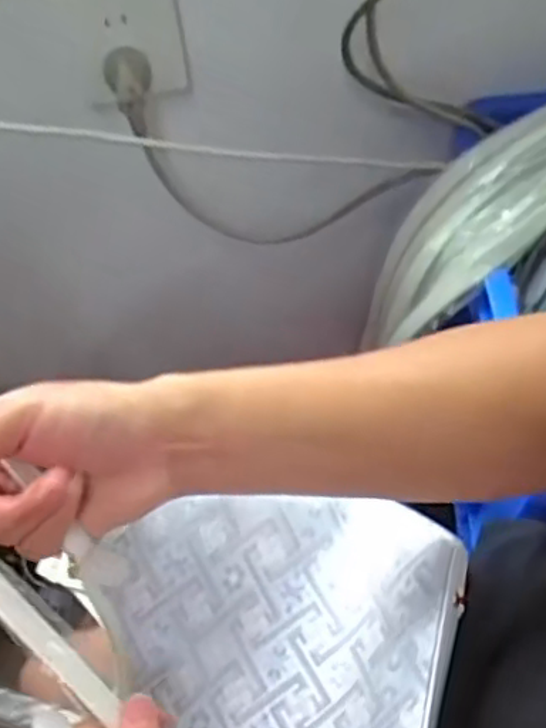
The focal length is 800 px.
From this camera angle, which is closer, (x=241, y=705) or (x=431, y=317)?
(x=241, y=705)

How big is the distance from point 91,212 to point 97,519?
512 mm

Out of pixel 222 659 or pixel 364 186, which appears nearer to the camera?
pixel 222 659

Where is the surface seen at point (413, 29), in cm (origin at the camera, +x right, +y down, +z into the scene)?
(9.9, -23.1, 65.3)

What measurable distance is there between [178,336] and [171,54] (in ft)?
1.298

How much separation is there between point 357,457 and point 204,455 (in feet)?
0.258

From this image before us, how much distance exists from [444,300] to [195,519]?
0.296m

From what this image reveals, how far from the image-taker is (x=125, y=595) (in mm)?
449

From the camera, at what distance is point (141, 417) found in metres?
0.393

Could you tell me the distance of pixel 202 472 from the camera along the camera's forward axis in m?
0.408

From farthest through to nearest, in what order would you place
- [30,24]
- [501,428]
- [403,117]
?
[403,117]
[30,24]
[501,428]

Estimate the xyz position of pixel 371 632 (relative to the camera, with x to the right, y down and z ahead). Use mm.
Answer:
(61, 166, 474)

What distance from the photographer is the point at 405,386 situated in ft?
1.325

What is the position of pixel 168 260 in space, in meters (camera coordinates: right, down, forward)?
(-0.116, -0.104, 0.911)

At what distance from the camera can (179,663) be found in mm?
461

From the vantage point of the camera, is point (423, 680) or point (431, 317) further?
point (431, 317)

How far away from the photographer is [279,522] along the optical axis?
20.08 inches

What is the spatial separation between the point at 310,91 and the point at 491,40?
0.137m

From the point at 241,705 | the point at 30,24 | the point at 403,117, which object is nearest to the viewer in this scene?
the point at 241,705

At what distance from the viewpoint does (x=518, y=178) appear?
0.672 metres

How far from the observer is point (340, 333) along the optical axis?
1011 mm

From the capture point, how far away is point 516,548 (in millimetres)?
534

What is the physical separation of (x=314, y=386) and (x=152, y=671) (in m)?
0.199
